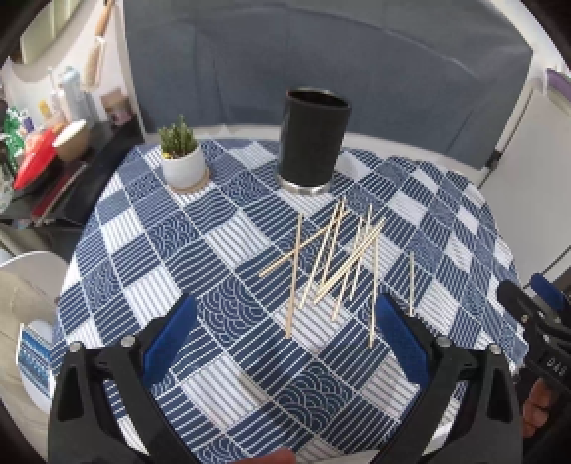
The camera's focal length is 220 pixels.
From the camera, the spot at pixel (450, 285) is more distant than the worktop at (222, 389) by 10.3 centimeters.
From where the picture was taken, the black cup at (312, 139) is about 30.2 centimeters away.
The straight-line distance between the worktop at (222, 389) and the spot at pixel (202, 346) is 5.6 centimeters.
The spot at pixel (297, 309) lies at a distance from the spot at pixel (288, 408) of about 12.7 centimeters.
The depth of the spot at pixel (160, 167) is 39.7 centimeters.
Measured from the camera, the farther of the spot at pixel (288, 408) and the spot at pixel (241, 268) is the spot at pixel (241, 268).
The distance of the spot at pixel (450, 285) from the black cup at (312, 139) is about 34.2 centimeters.
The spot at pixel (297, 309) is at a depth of 26.3 centimeters.
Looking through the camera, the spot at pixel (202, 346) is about 22.1 centimeters away.
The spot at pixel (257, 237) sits 32.0 centimeters from the camera.
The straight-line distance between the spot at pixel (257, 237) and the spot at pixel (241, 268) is 5.5 centimeters.
